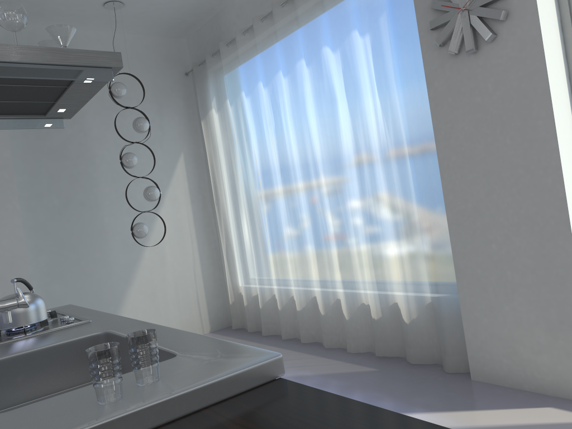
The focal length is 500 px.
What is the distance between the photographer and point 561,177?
262cm

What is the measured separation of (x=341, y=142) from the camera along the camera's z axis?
4.05 metres

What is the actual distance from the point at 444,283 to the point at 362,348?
3.54ft

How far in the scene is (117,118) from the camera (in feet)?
17.7

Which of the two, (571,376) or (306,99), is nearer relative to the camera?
(571,376)

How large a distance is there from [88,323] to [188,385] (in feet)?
4.15

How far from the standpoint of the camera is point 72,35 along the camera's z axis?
235cm

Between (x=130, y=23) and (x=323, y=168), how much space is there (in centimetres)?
280

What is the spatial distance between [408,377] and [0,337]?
252cm

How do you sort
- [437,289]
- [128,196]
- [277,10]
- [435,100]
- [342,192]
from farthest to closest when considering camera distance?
[128,196], [277,10], [342,192], [437,289], [435,100]

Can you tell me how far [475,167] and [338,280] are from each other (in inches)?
64.1

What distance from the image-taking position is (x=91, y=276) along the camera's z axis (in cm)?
508

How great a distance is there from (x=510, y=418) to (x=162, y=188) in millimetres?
4198

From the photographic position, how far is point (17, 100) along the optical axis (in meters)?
2.55

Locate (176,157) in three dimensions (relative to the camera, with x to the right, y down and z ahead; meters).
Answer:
(-1.27, -0.67, 5.76)

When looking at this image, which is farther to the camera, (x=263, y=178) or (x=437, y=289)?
(x=263, y=178)

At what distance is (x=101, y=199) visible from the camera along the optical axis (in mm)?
5210

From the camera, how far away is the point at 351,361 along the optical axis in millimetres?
3964

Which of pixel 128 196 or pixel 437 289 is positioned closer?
pixel 437 289

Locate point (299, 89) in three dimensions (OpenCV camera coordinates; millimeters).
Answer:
(116, -1104, 4361)

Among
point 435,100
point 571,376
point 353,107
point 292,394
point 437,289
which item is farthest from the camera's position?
point 353,107

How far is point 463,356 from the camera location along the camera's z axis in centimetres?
334

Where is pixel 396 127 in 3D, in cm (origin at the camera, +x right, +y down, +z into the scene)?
(80, -63, 357)
